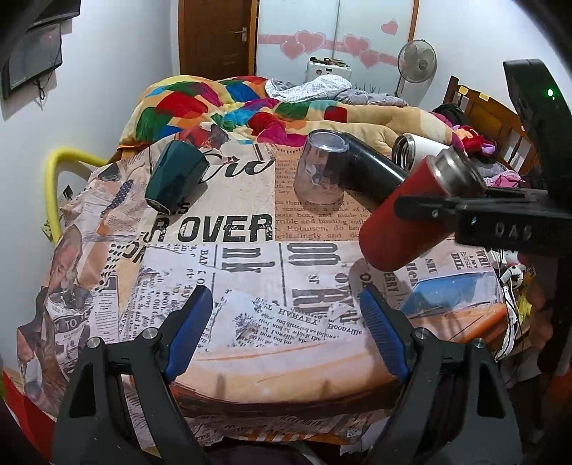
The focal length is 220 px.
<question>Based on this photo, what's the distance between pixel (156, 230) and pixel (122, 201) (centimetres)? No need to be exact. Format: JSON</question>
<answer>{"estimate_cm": 29}</answer>
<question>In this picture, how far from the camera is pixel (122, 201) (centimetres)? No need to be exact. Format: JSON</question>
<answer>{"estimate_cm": 43}</answer>
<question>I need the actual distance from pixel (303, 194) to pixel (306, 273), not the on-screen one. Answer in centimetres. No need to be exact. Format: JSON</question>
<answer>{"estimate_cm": 12}</answer>
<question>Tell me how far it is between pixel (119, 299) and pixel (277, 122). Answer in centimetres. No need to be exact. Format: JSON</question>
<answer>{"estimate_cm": 58}</answer>
